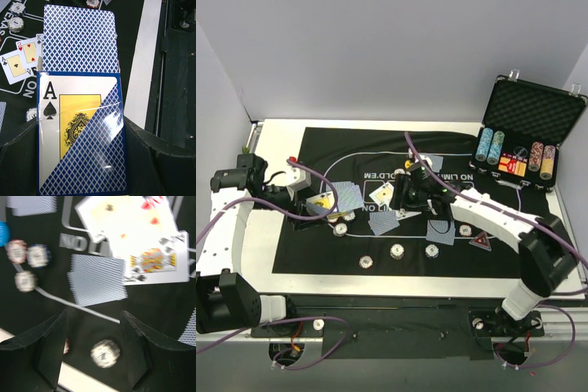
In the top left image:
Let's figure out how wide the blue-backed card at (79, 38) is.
approximately 6 cm
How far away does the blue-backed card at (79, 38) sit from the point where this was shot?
approximately 13 cm
